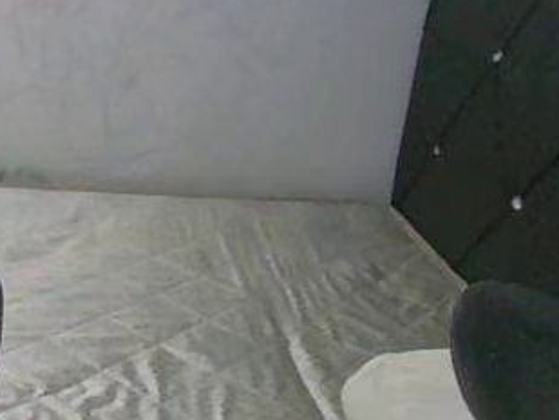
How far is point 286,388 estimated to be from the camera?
33.66 inches

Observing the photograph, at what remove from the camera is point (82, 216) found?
1.23 m

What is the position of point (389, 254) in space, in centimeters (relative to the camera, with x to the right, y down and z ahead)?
(17.9, 7.5, 124.9)

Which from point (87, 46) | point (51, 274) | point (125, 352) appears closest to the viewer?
point (125, 352)

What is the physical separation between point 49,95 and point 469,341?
4.261 ft

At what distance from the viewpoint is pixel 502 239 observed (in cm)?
108.6

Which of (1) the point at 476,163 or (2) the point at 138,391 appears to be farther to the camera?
(1) the point at 476,163

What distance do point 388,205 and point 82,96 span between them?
614 mm

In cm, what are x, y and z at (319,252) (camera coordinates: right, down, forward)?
(6.2, 7.0, 121.4)

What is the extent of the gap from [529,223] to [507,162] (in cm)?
10.6

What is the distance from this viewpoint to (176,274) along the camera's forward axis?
107.7 centimetres

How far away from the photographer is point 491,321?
0.10 m

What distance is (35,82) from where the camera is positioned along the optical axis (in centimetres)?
129.2

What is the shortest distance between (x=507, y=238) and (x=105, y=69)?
2.391 feet

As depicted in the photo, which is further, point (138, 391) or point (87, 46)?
point (87, 46)

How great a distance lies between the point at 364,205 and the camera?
144.6 cm

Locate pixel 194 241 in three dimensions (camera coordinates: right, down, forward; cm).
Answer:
(-14.0, 5.2, 119.6)

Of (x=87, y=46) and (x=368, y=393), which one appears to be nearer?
(x=368, y=393)

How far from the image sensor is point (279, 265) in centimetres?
115.1

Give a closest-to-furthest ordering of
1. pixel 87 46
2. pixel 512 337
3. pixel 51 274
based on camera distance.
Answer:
1. pixel 512 337
2. pixel 51 274
3. pixel 87 46

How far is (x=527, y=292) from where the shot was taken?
0.10 meters

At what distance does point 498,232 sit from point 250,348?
16.22 inches

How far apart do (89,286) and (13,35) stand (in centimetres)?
52.8
